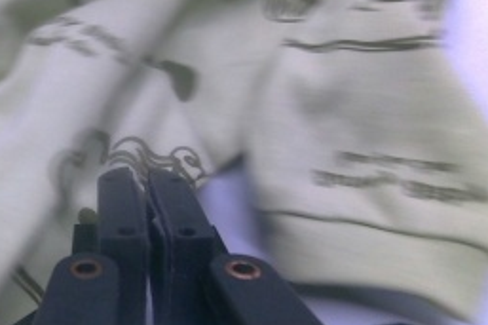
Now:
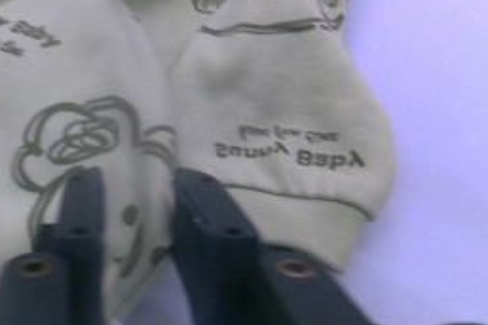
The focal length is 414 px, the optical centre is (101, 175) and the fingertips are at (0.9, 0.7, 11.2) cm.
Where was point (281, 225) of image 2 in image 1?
[396, 266]
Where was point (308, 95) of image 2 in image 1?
[418, 121]
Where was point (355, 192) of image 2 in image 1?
[475, 229]
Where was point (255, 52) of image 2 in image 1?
[358, 71]
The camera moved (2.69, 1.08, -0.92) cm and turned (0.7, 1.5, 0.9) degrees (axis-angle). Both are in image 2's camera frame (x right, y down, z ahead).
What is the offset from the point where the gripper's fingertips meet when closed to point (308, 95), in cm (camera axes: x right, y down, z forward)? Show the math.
Same point in image 1: (418, 121)
Lens distortion: small
With the camera's turn undone = (418, 121) rotated by (-0.7, -1.5, -0.9) degrees = (400, 122)
Parallax in x = 400 - 308 = 92 px
Pixels from centre = 400 - 101 = 299 px
Depth = (focal length * move right - pixels from centre * move ahead) / parallax = (414 * 2.69 - 299 * (-0.92)) / 92 = (1113.66 - (-275.08)) / 92 = 1388.74 / 92 = 15.1 cm
Right of the camera = (x - centre x) * depth / focal length = (308 - 101) * 15.1 / 414 = 7.5 cm
Down from the camera = (y - centre y) * depth / focal length = (95 - 175) * 15.1 / 414 = -2.9 cm
From the fingertips = (right, down, depth) - fingertips = (7.5, -2.9, 15.1) - (0.9, 0.7, 11.2) = (6.6, -3.6, 3.9) cm
Between the fingers? no
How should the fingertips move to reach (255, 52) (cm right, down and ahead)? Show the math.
Same point in image 1: (358, 71)
Lens distortion: small
With the camera's turn undone = (358, 71) rotated by (-0.7, -1.5, -0.9) degrees = (341, 74)
Parallax in x = 341 - 255 = 86 px
Pixels from centre = 341 - 101 = 240 px
Depth = (focal length * move right - pixels from centre * move ahead) / parallax = (414 * 2.69 - 240 * (-0.92)) / 86 = (1113.66 - (-220.8)) / 86 = 1334.46 / 86 = 15.5 cm
Right of the camera = (x - centre x) * depth / focal length = (255 - 101) * 15.5 / 414 = 5.8 cm
Down from the camera = (y - centre y) * depth / focal length = (52 - 175) * 15.5 / 414 = -4.6 cm
From the fingertips = (right, down, depth) - fingertips = (5.8, -4.6, 15.5) - (0.9, 0.7, 11.2) = (4.9, -5.3, 4.3) cm
Between the fingers? no
